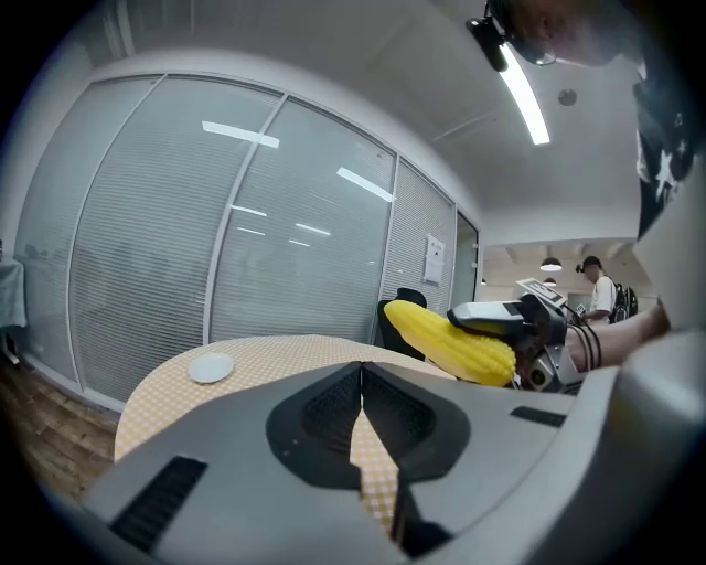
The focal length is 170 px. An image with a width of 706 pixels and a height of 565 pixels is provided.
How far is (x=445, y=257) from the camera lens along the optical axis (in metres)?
1.727

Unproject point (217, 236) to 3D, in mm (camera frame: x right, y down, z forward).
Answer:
(-705, -232, 699)

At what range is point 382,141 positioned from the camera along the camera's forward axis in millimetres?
1206

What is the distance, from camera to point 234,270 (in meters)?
0.761

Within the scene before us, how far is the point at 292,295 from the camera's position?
928 mm

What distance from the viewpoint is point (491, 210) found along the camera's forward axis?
232.3 cm

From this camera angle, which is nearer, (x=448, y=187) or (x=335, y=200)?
(x=335, y=200)

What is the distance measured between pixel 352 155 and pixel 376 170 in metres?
0.238

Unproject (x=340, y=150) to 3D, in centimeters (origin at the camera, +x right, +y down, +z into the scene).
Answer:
(-11.0, -96.7, 103.9)

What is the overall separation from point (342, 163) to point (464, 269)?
213.0 centimetres

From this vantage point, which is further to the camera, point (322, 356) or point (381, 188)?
point (381, 188)

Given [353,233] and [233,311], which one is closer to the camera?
[233,311]

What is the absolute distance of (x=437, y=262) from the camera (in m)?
1.629

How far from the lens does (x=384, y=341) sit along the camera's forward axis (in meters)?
1.093

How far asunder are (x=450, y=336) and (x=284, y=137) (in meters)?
1.321

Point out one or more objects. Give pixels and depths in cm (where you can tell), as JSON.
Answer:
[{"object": "small white plate", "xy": [210, 368], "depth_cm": 33.9}, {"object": "yellow corn cob", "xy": [447, 341]}, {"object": "person", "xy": [600, 289]}]

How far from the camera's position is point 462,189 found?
2.017m

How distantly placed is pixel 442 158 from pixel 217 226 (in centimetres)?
251.1
